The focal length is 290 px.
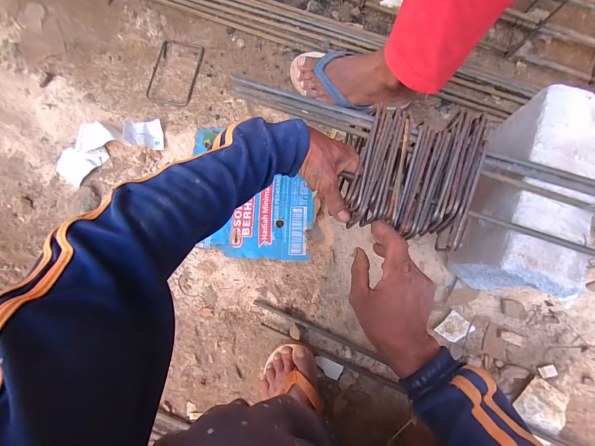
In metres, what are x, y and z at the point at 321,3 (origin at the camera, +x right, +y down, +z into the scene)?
(0.051, -0.470, 0.618)

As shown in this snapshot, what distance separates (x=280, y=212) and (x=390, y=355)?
0.32m

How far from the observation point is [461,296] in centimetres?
51.9

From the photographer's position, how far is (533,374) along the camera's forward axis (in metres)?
0.49

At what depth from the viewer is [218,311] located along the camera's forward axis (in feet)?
1.80

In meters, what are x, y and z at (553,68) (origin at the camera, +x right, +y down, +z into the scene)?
(0.488, -0.296, 0.551)

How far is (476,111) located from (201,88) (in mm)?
562

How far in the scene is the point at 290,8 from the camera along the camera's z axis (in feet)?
2.03

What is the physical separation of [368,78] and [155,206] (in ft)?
1.49

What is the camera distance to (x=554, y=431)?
1.581 feet

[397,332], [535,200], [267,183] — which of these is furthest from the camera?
[535,200]

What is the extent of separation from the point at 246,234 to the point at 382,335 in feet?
1.03

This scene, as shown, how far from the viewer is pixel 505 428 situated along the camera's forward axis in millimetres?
250

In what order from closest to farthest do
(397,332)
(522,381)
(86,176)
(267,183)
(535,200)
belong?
(397,332)
(267,183)
(535,200)
(522,381)
(86,176)

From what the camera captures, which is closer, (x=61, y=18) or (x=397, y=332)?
(x=397, y=332)

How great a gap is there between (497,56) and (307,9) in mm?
401

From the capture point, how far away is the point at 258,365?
53.3cm

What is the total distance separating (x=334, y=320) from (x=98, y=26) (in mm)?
842

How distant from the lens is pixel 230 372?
0.54m

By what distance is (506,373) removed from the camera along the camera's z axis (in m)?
0.50

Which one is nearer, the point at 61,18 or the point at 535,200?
the point at 535,200

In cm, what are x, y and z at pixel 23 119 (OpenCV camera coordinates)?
(-61.5, -23.1, 64.7)

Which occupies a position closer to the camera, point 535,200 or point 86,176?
point 535,200
